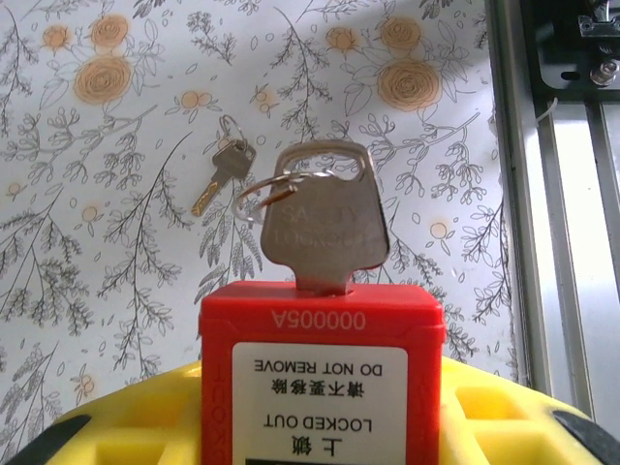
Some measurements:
Query: How far off is the red padlock at [320, 358] from the spot at [134, 272]?
Result: 0.184 m
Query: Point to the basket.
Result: not visible
